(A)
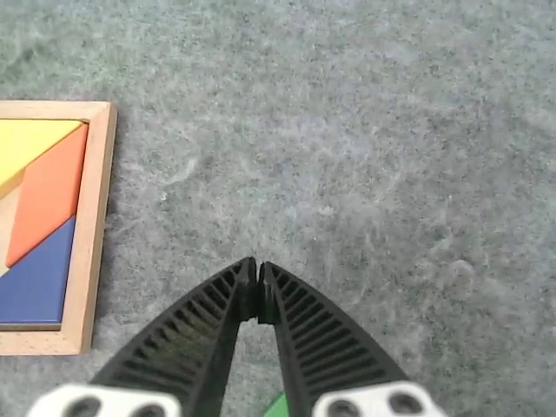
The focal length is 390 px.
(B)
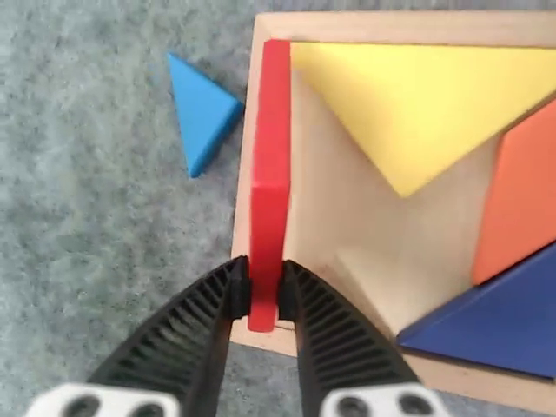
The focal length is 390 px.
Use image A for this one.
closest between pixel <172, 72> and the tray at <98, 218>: The tray at <98, 218>.
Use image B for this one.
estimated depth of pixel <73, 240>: 18.1 centimeters.
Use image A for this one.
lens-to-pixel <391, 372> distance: 8.3 centimeters.
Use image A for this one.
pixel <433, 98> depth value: 22.1 centimeters.
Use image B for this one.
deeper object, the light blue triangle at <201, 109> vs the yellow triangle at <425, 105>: The light blue triangle.
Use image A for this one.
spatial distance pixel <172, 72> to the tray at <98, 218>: 9.2 centimeters.
